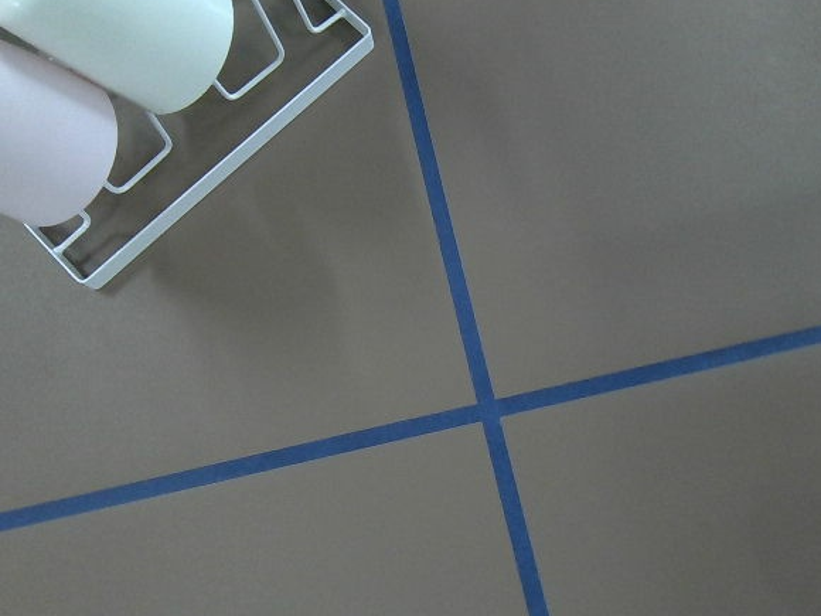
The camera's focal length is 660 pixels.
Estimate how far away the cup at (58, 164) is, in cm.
29.2
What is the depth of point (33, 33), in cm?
26.0
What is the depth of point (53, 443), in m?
0.366
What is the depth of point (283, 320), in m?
0.375
